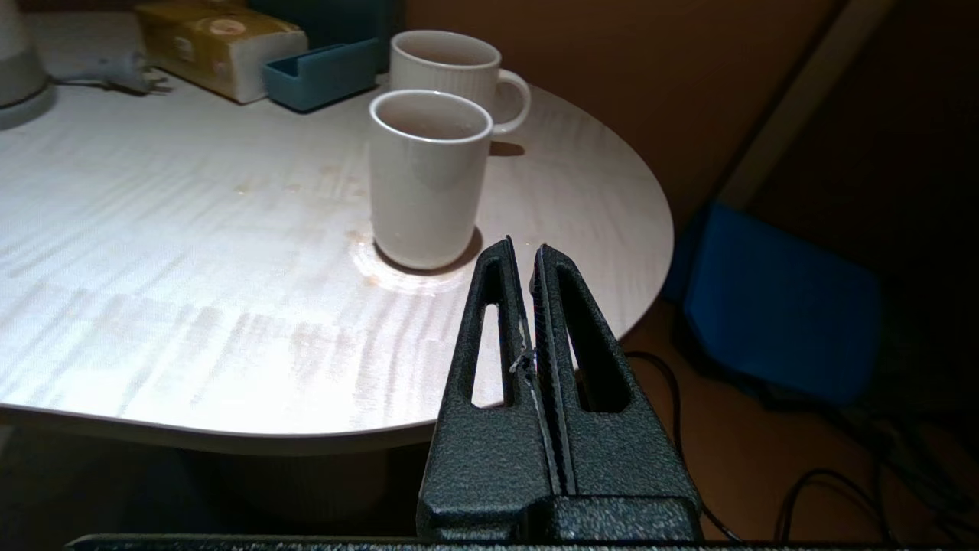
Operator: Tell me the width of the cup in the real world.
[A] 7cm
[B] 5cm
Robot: A
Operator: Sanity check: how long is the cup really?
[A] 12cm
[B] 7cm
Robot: A
